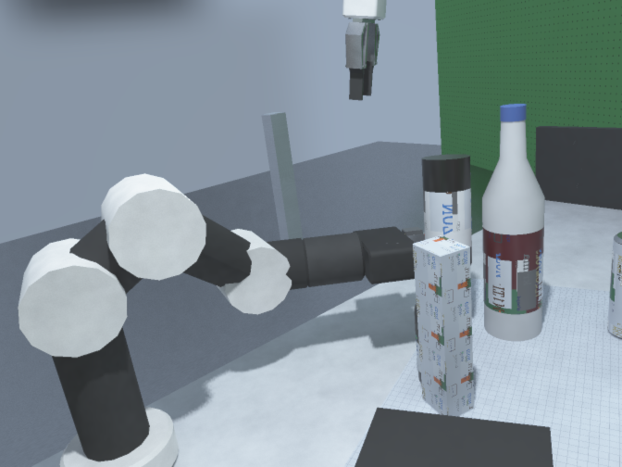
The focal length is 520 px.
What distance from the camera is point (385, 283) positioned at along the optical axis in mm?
889

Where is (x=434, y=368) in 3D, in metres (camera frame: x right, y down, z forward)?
(0.132, 0.143, 0.542)

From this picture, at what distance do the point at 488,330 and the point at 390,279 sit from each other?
0.189 meters

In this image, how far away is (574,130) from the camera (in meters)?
1.112

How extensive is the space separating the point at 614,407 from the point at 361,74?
545mm

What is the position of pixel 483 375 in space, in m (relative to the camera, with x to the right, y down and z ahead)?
(0.208, 0.171, 0.608)

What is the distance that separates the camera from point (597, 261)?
86.0 centimetres

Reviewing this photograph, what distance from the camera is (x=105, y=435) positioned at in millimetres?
504

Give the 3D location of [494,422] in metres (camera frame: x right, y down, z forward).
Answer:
(0.183, 0.187, 0.503)

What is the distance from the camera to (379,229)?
0.701 metres

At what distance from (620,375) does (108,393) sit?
1.799ft

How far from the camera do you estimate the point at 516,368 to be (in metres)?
0.613

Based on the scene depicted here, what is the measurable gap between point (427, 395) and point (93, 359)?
344 millimetres

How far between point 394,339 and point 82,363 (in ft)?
1.311

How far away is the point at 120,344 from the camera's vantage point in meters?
0.503

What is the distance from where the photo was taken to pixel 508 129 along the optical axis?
604 mm

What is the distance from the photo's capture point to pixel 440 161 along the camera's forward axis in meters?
0.615

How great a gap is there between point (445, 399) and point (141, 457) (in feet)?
1.013
